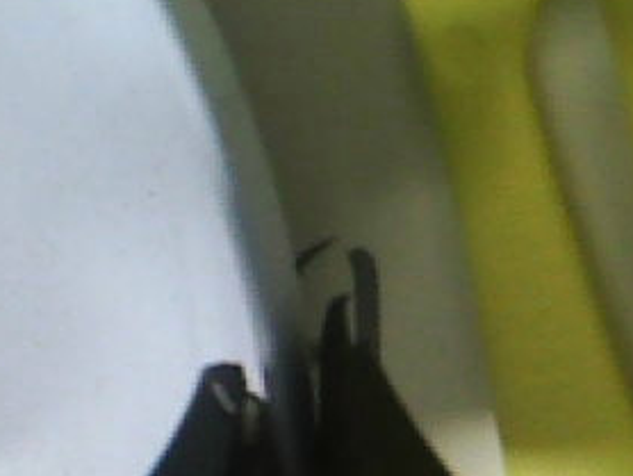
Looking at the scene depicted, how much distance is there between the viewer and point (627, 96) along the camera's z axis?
0.12 m

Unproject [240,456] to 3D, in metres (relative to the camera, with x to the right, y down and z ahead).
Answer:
(-0.006, 0.018, 0.093)

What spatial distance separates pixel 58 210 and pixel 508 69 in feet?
0.21

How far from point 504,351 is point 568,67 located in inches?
1.38

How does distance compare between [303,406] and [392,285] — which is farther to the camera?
[392,285]

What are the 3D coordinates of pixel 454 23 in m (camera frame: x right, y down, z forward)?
(0.016, -0.025, 0.132)

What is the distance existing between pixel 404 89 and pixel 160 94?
3.1cm

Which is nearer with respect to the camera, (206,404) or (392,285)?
(206,404)

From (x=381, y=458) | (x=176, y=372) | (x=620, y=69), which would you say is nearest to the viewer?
(x=381, y=458)

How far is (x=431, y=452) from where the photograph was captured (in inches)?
3.71

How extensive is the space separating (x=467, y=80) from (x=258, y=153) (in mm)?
31

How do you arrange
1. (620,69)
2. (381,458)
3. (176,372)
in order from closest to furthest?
(381,458) → (620,69) → (176,372)

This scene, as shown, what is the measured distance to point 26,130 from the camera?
149 millimetres

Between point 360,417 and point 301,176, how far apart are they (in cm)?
5.7

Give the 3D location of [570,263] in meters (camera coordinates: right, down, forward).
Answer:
(0.029, 0.003, 0.132)

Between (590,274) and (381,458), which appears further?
(590,274)

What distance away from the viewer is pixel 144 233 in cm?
14.5

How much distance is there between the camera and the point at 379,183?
14.6 centimetres

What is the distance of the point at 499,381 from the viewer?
13.9 centimetres

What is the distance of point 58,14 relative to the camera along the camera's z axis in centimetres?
14.1

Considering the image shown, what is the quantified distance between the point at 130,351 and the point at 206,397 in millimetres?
47

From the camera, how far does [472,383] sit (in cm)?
14.6

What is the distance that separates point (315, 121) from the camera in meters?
0.15
